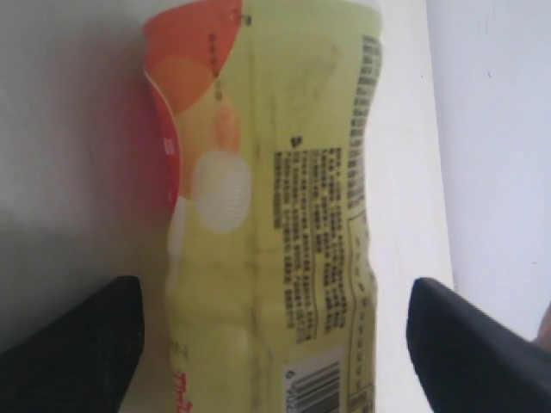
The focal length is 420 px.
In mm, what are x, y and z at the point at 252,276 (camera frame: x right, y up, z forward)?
(-5, -20, 100)

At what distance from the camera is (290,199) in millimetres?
99

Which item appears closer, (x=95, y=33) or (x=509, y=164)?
(x=95, y=33)

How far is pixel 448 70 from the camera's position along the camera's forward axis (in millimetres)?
382

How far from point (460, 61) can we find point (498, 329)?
337 mm

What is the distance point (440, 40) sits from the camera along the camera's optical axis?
1.215 feet

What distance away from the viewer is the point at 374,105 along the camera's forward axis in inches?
10.78

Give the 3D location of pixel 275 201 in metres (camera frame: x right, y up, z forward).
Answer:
(0.001, -0.003, 0.099)

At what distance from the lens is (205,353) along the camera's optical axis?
10.6 centimetres

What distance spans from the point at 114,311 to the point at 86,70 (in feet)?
0.21

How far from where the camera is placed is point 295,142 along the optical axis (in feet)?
0.32

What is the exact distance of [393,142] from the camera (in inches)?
12.05

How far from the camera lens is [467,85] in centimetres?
38.1

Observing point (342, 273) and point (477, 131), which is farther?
point (477, 131)

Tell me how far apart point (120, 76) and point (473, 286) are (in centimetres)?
51.4

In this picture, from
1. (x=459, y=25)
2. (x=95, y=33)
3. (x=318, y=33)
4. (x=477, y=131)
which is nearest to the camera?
(x=318, y=33)

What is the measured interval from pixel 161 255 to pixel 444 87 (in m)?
0.34

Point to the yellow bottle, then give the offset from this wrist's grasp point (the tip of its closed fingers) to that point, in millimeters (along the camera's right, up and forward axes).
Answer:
(276, 216), offset (-1, 27, -21)
